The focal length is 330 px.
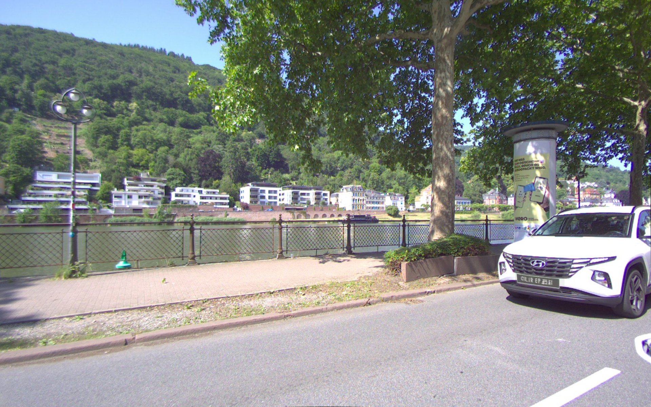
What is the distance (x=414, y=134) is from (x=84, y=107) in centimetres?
1424

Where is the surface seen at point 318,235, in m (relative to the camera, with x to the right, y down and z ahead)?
(-0.32, 0.92, 10.76)

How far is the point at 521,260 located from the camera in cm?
612

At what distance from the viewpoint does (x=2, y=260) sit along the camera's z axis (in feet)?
23.0

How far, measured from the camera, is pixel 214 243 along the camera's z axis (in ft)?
29.9

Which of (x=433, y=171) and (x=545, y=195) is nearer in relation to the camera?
(x=433, y=171)

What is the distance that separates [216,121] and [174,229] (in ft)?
9.44

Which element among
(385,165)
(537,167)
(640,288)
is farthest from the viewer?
(385,165)

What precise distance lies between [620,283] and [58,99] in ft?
35.4

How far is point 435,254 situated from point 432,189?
2083mm

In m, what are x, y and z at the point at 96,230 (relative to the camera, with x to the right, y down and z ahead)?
(-5.45, 0.55, 7.84)

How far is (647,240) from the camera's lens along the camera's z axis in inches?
219

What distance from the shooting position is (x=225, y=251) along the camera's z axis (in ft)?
30.6

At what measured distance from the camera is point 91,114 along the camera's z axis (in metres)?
7.36

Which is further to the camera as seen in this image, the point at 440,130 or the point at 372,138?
the point at 372,138

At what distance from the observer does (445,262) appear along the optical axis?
7.74 meters

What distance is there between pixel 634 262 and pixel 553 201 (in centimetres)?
618

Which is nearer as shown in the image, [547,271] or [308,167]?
[547,271]

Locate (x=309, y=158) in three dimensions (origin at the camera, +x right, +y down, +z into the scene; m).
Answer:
(-0.56, -1.36, 9.93)

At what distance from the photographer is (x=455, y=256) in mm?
7875

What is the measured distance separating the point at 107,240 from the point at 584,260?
379 inches

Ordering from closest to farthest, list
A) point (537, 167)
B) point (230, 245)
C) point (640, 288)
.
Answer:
point (640, 288) < point (230, 245) < point (537, 167)

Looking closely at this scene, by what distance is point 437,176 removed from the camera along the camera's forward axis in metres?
8.88
